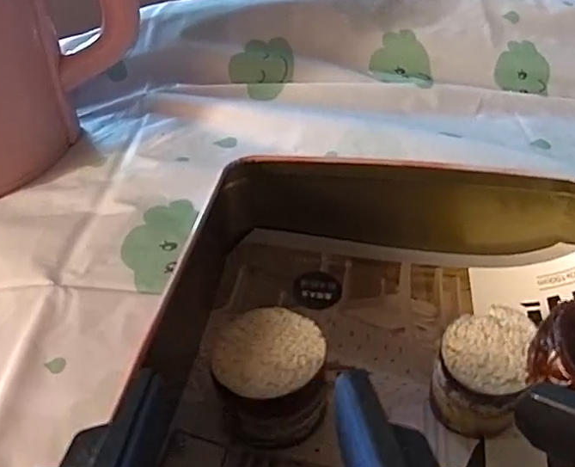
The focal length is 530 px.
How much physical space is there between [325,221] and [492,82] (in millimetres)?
211

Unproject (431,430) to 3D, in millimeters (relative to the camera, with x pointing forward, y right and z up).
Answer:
(153, 46, -61)

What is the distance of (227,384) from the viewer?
136mm

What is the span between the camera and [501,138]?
0.967 ft

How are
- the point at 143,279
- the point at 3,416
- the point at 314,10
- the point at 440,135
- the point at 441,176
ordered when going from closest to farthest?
the point at 3,416, the point at 441,176, the point at 143,279, the point at 440,135, the point at 314,10

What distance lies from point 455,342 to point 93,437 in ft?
0.337

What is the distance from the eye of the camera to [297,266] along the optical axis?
8.30 inches

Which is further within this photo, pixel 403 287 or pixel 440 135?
pixel 440 135

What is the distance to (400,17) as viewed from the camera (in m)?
0.353

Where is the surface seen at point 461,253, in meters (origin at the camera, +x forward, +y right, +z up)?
(0.213, 0.074, -0.008)

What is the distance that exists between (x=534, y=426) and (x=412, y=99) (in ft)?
0.834

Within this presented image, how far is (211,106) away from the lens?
0.324m

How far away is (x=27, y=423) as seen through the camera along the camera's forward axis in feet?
0.510

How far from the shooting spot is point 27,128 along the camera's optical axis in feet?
0.918

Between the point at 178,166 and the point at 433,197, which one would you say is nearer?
the point at 433,197

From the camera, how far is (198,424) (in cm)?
15.6

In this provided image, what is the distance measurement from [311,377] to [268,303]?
0.064 meters

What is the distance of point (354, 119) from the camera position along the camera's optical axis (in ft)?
0.982

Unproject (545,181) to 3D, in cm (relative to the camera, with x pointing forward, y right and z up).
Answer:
(18.3, 9.8, 2.0)

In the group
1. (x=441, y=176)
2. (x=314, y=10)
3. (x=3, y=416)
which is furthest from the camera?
(x=314, y=10)

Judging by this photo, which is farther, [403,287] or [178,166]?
[178,166]

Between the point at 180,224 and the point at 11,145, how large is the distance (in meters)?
0.125

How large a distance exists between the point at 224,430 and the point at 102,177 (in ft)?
0.588
